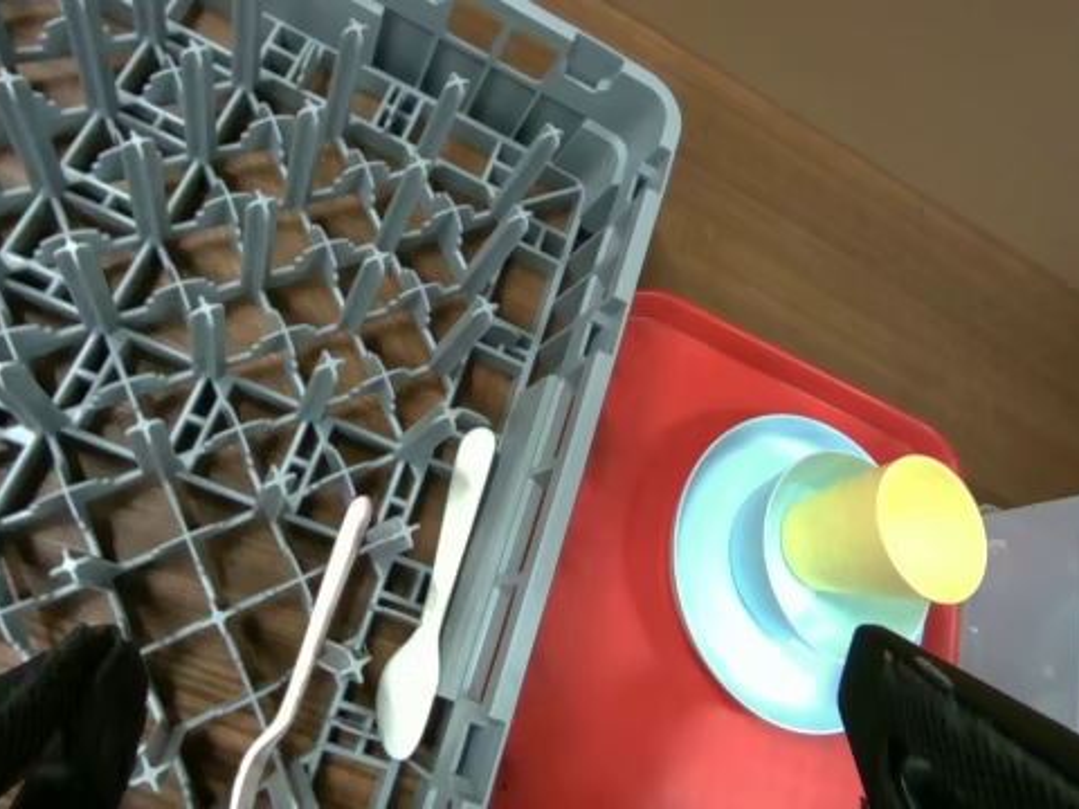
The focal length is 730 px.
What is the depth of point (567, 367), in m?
0.348
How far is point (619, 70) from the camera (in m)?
0.376
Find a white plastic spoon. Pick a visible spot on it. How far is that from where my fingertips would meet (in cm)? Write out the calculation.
Where the fingertips would meet: at (486, 665), depth ≈ 9.5 cm
White plastic spoon: at (410, 675), depth ≈ 32.5 cm
Ahead = object depth − fingertip depth = 32.5 − 9.5 = 23.0 cm
Right of the fingertips ≈ -3.6 cm
Down from the fingertips ≈ 8.6 cm
Total distance = √(ahead² + right² + down²) = √(23.0² + (-3.6)² + 8.6²) = 24.8 cm
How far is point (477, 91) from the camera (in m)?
0.418
